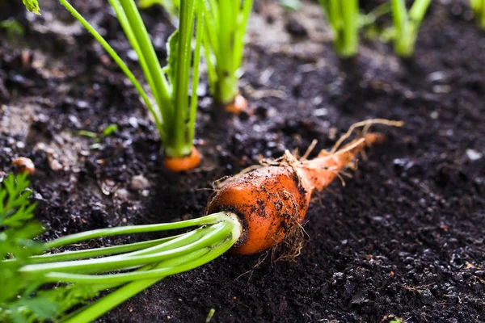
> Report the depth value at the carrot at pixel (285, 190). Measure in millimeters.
401
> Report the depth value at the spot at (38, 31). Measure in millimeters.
533
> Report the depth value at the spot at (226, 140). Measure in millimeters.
486
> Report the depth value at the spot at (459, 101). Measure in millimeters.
546
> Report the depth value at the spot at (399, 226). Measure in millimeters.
430
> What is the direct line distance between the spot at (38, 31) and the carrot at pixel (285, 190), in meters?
0.246
